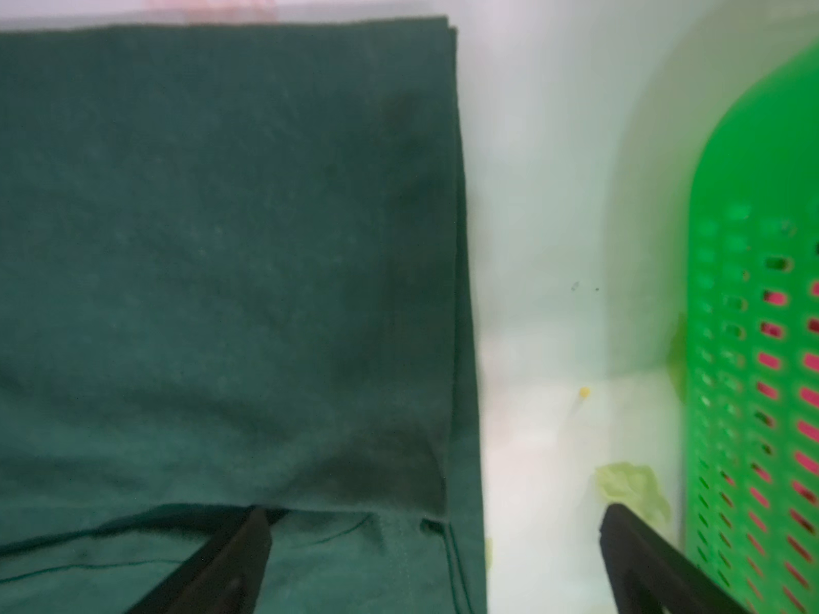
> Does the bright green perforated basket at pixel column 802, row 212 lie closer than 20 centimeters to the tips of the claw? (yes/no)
yes
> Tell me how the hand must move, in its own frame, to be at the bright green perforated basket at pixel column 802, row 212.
7.8 centimeters to the right / 7.4 centimeters up / 1.3 centimeters forward
